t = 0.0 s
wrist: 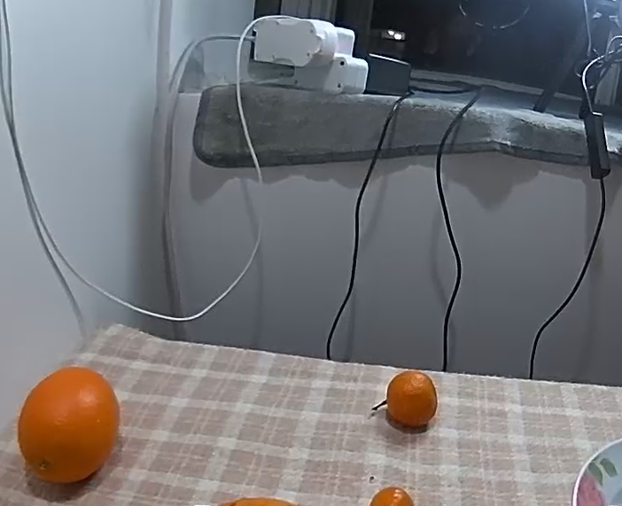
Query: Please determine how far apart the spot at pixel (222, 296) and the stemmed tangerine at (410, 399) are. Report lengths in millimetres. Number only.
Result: 347
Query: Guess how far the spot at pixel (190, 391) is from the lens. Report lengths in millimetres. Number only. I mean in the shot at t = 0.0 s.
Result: 390
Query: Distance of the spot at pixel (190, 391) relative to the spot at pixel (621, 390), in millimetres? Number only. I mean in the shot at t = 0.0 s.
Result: 352
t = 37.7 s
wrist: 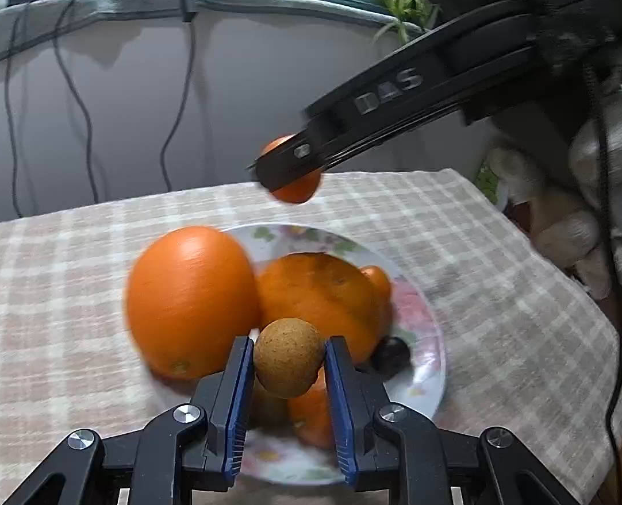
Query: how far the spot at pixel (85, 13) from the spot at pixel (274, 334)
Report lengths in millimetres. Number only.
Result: 420
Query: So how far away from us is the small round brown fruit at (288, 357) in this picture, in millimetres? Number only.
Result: 118
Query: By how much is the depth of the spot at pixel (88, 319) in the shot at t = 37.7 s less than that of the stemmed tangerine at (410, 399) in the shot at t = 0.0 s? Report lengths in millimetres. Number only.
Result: 148
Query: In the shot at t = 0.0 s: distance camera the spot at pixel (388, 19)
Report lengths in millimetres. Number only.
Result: 1244
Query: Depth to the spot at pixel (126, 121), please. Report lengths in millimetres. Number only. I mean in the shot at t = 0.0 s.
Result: 512
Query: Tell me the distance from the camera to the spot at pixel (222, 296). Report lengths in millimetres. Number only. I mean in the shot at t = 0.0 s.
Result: 643
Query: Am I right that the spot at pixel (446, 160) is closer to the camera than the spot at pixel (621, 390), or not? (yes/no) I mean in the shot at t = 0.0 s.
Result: No.
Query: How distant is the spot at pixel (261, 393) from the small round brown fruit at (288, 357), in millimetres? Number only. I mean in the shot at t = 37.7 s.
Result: 48
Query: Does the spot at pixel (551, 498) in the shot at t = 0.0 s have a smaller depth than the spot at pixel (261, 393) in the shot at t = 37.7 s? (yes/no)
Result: No.
